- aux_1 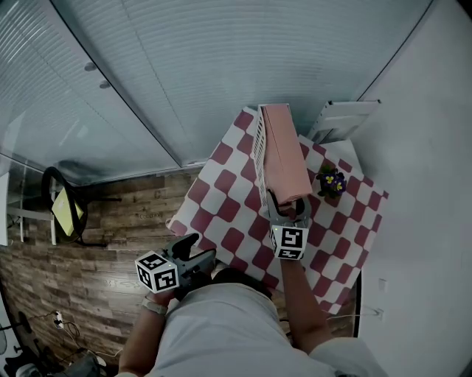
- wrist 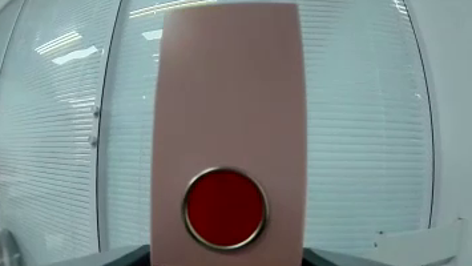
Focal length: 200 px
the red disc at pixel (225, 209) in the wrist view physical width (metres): 0.03
